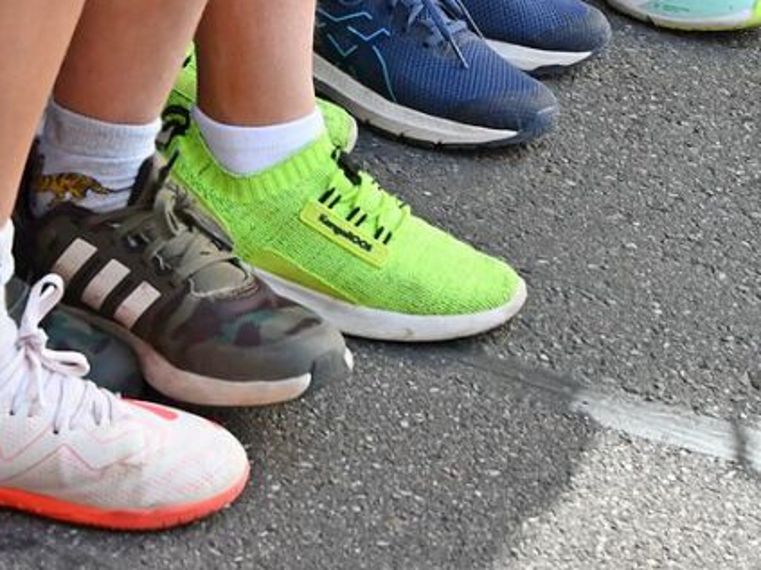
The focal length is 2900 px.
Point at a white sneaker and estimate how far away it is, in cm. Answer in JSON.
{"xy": [2, 443], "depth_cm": 146.2}
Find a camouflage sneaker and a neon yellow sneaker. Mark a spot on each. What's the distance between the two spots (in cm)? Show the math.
Camouflage sneaker: at (186, 299), depth ≈ 157.4 cm
Neon yellow sneaker: at (351, 245), depth ≈ 168.9 cm
Gap in the image plane ≈ 9.2 cm
Depth gap = 168.9 − 157.4 = 11.5 cm
Total distance = √(gap in the image plane² + depth gap²) = √(9.2² + 11.5²) = 14.7 cm
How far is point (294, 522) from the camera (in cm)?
152.8
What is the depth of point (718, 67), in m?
2.158
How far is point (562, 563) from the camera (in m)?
1.541
